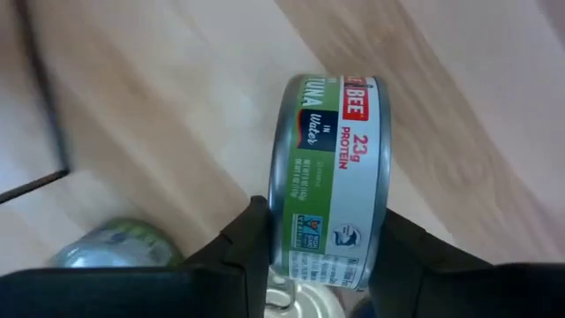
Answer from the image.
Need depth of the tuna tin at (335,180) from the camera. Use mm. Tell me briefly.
Seen from the camera, the tuna tin at (335,180) lies at a depth of 78 mm.
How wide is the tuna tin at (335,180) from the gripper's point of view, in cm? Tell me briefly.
Measured across, the tuna tin at (335,180) comes to 3.3 cm.
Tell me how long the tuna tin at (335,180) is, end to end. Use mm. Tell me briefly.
The estimate for the length of the tuna tin at (335,180) is 67 mm.
